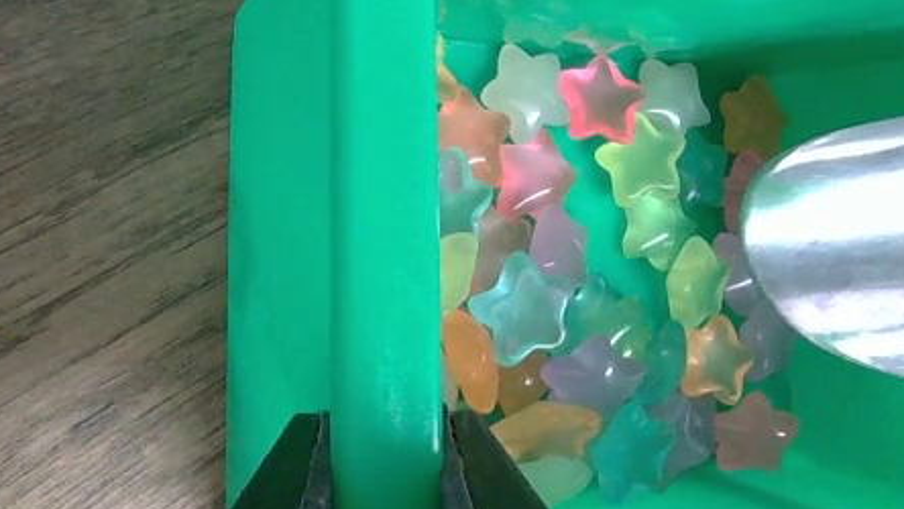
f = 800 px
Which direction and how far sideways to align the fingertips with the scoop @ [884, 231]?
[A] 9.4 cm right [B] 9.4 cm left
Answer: A
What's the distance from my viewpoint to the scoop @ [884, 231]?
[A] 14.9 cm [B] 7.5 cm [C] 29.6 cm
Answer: A
